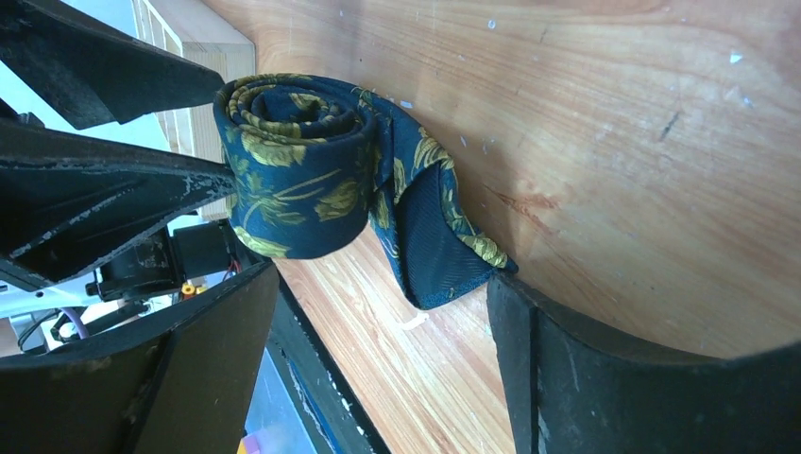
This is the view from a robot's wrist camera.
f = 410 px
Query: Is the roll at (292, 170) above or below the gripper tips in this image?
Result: Above
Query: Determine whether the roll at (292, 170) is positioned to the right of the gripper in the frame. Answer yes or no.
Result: No
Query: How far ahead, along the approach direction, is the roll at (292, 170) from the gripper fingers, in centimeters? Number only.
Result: 2.5
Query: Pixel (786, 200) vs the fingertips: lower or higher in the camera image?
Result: Higher
